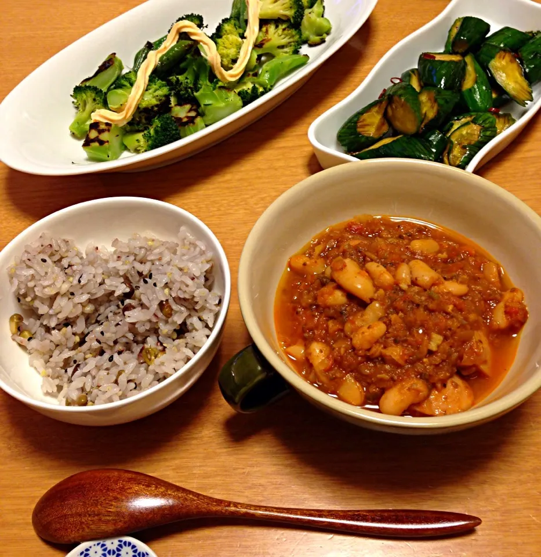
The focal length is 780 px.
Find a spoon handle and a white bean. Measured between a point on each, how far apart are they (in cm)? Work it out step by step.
Spoon handle: pixel (363, 520), depth ≈ 33.4 cm
White bean: pixel (403, 396), depth ≈ 32.6 cm
Gap across the image ≈ 5.6 cm
Depth gap = 33.4 - 32.6 = 0.8 cm
Distance = √(gap across the image² + depth gap²) = √(5.6² + 0.8²) = 5.7 cm
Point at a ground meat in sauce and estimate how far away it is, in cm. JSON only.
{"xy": [399, 317], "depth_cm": 34.6}
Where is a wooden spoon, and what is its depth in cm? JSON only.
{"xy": [174, 503], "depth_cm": 33.8}
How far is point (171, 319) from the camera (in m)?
0.370
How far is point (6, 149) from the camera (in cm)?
44.7
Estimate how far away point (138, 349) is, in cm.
37.2
